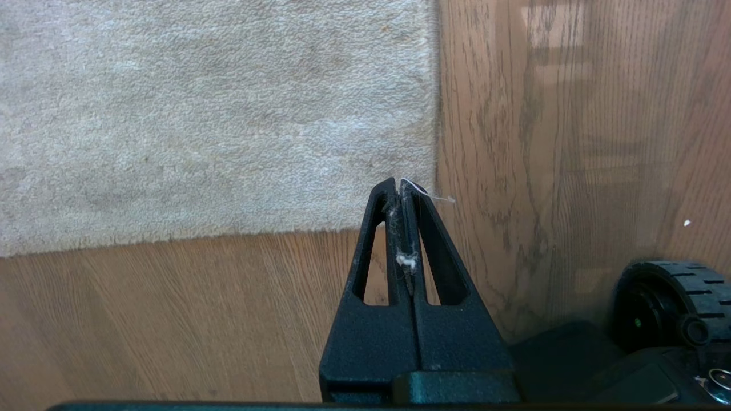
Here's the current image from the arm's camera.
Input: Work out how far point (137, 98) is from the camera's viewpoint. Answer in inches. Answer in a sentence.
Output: The depth of point (137, 98) is 16.2 inches.
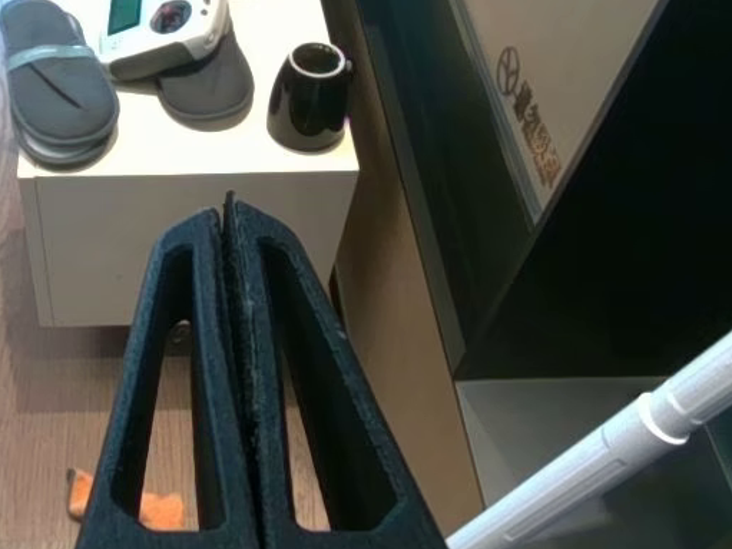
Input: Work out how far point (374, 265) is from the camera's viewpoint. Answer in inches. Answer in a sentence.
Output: The depth of point (374, 265) is 46.1 inches.
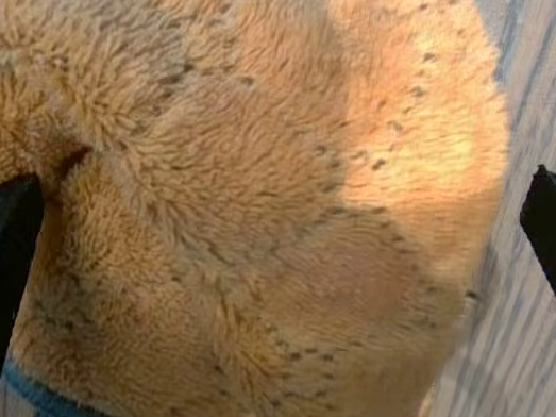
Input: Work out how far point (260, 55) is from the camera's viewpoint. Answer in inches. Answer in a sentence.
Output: The depth of point (260, 55) is 3.9 inches.
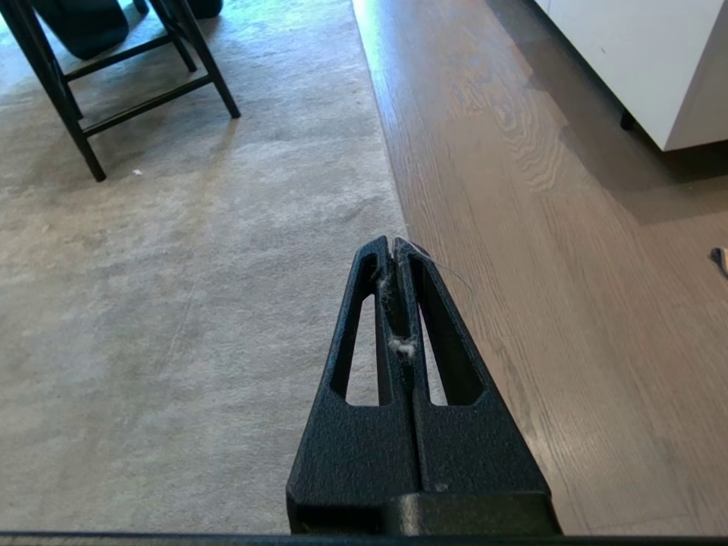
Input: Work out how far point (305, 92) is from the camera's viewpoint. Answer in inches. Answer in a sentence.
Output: The depth of point (305, 92) is 55.3 inches.
